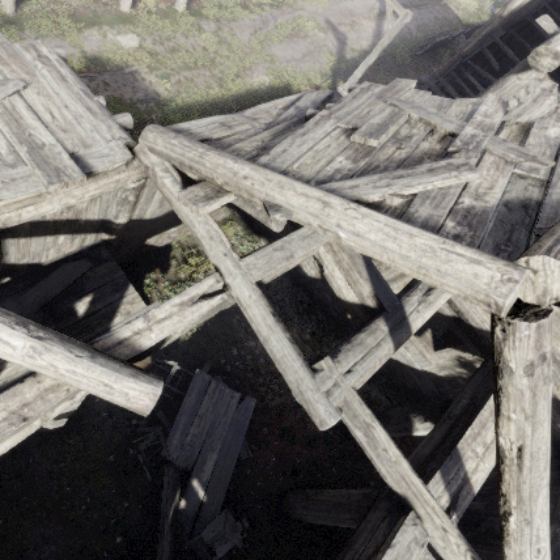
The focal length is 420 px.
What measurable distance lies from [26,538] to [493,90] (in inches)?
516

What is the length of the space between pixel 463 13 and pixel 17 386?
3604cm

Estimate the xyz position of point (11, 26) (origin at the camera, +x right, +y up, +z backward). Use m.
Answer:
(-8.45, 7.96, -11.87)

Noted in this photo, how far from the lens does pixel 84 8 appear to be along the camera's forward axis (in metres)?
14.2

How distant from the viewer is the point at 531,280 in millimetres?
3776

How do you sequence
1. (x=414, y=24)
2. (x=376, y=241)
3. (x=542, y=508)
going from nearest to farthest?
(x=376, y=241) < (x=542, y=508) < (x=414, y=24)

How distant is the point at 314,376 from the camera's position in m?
5.94

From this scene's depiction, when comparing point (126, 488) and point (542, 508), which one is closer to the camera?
point (542, 508)

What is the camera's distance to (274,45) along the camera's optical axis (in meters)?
18.7

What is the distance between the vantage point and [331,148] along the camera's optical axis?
5.83 m

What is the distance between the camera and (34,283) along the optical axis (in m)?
7.27

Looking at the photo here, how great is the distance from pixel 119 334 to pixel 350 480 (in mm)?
7343

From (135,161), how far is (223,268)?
2213mm

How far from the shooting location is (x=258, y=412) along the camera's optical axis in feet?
32.8

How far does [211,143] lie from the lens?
21.1ft

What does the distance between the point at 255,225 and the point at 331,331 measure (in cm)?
388

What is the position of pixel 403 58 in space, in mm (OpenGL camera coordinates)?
(6780, 12486, -23968)

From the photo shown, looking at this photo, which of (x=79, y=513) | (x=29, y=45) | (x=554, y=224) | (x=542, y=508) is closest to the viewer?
(x=542, y=508)

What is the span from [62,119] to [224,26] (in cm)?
1474

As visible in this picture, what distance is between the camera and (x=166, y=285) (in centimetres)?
1077

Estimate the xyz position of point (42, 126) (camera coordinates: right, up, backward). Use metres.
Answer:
(-3.26, 2.10, -5.28)

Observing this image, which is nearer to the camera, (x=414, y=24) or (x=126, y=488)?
(x=126, y=488)
